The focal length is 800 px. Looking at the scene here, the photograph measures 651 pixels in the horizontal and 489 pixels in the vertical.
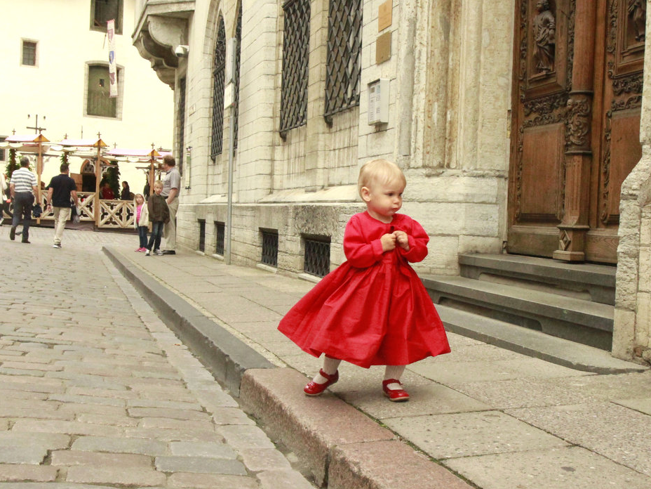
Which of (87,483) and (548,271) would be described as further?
(548,271)

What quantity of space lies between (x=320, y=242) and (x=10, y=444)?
22.1 ft

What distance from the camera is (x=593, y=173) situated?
610 centimetres

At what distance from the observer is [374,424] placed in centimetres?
333

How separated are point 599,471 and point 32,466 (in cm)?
207

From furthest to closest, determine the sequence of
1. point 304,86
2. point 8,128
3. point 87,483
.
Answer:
point 8,128, point 304,86, point 87,483

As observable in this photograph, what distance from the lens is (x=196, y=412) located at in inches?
167

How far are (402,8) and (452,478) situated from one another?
5.77 m

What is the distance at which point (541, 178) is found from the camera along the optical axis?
22.4ft

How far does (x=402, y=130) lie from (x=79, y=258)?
914cm

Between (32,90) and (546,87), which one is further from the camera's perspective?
(32,90)

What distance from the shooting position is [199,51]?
17941 mm

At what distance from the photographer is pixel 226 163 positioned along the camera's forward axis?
15.8 m

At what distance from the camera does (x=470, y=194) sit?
23.8 feet

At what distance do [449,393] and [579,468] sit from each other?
1238mm

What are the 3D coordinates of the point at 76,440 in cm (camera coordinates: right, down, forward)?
(-107, 84, 348)

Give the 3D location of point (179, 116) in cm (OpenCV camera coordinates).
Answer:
(-404, -354, 2230)

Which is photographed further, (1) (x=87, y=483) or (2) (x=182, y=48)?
(2) (x=182, y=48)

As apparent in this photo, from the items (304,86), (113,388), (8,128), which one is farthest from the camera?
(8,128)

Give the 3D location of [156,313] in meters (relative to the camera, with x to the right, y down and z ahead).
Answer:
(-1.75, 0.71, 8.35)

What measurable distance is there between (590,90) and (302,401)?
3655mm

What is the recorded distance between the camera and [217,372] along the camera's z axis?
5.26 metres

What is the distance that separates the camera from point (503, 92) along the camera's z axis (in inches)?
287
